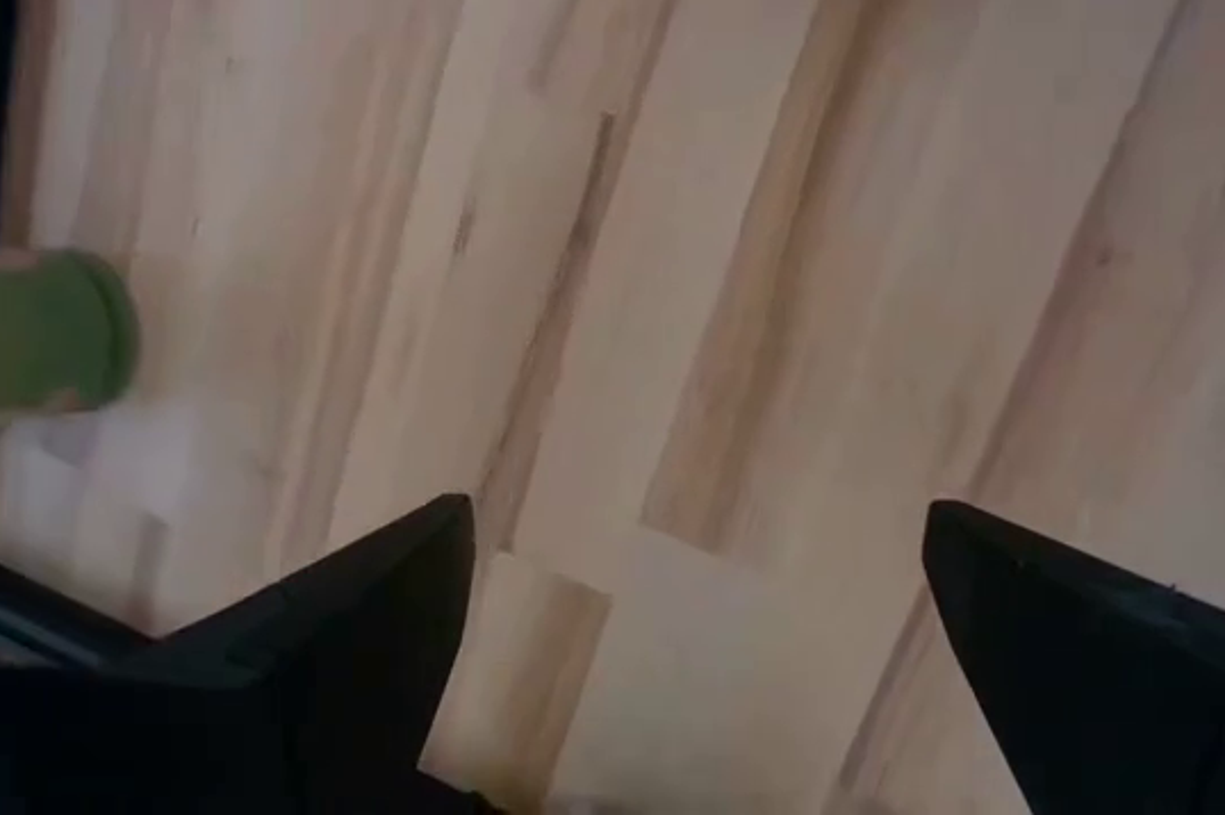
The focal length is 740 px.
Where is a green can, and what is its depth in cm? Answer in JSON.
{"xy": [19, 338], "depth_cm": 25.4}
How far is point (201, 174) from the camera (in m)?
0.280
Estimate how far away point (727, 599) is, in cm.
25.6
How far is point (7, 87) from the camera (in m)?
0.293
